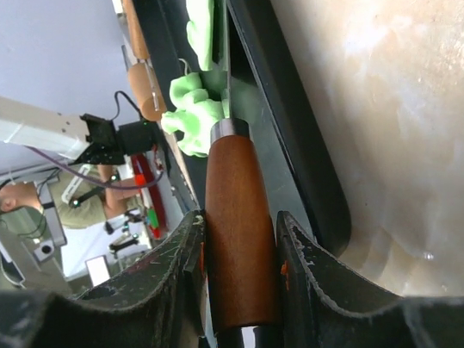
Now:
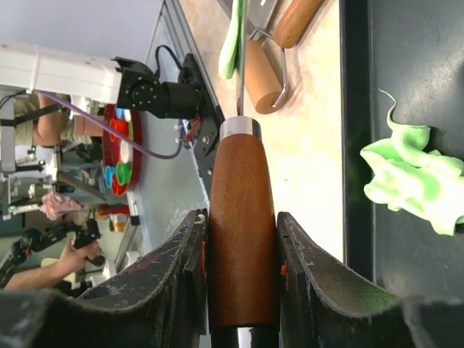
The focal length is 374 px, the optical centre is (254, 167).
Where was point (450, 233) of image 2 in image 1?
hidden
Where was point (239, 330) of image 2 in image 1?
moved
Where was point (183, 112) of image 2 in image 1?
[141, 145]
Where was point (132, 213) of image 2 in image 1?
hidden
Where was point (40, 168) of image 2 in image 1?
[136, 241]
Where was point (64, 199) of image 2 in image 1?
hidden
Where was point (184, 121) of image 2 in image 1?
[156, 154]
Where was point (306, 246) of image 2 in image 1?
on the gripper
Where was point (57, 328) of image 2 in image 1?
on the gripper
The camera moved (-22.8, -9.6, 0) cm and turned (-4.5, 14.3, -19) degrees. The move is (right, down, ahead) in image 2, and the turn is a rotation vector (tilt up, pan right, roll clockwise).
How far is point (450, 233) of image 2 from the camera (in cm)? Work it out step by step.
Match in image 1: hidden, so can't triangulate
Estimated depth ≈ 26.9 cm
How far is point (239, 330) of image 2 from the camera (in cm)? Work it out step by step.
Match in image 1: it moved, so can't triangulate
Estimated depth ≈ 10.8 cm
